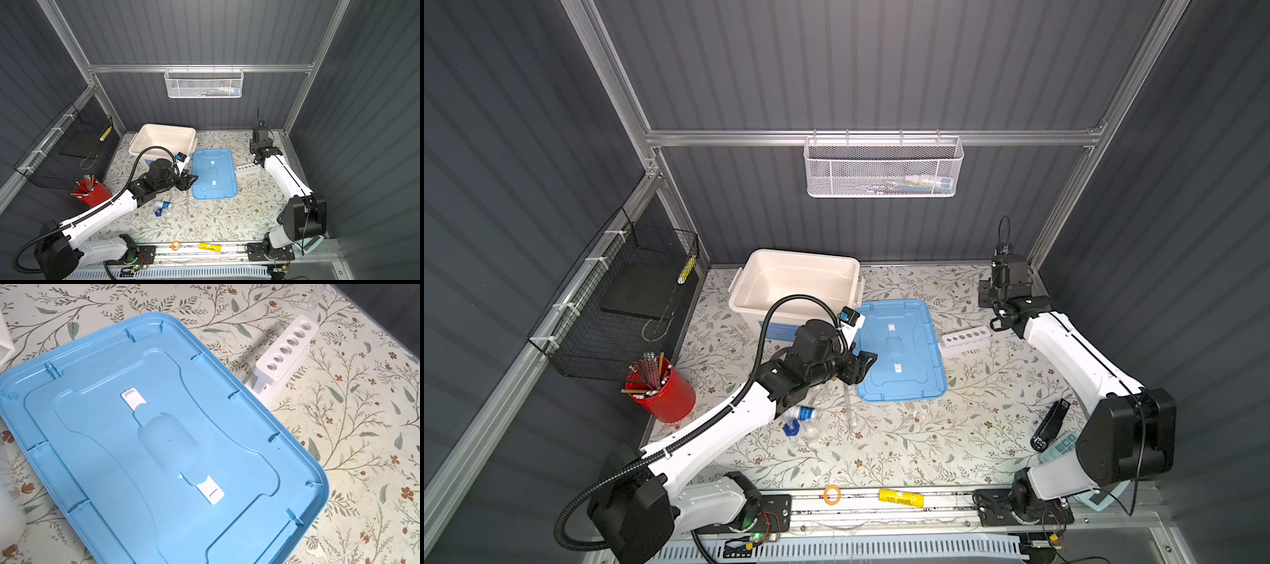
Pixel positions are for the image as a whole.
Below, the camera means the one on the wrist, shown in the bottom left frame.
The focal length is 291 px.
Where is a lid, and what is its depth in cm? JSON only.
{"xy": [118, 466], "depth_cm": 30.5}
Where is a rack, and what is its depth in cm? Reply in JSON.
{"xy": [287, 352], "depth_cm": 39.8}
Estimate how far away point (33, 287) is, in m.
0.40
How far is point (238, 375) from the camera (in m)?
0.41
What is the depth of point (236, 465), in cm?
33.9
